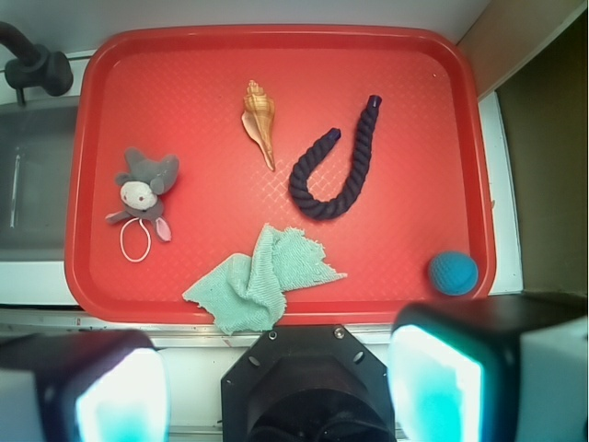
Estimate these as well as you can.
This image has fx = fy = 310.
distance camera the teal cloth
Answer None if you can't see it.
Its depth is about 26.8 cm.
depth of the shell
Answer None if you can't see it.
Around 29.4 cm.
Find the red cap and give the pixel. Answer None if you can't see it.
None
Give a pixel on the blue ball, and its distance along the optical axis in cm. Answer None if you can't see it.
452,273, 26.9 cm
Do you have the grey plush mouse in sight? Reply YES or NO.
YES
